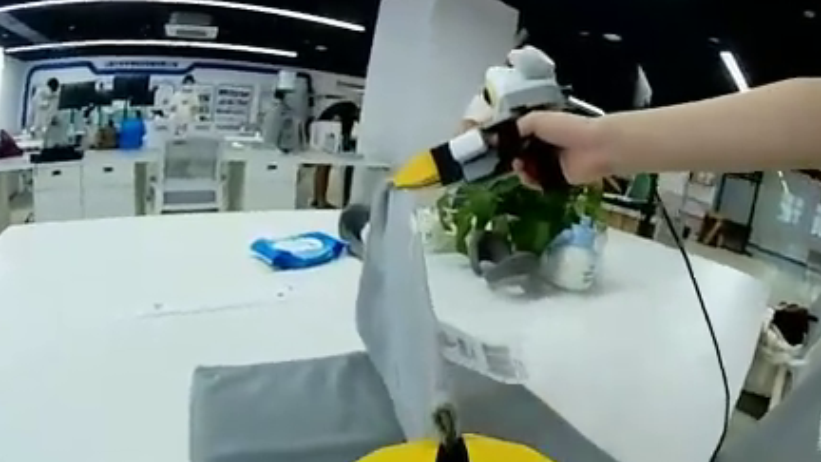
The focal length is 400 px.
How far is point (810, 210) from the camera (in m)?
4.245
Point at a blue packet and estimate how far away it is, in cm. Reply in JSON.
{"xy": [301, 251], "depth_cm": 72.4}
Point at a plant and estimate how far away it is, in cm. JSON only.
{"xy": [529, 217], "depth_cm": 81.4}
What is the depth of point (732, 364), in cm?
59.1
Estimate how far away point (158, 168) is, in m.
2.026
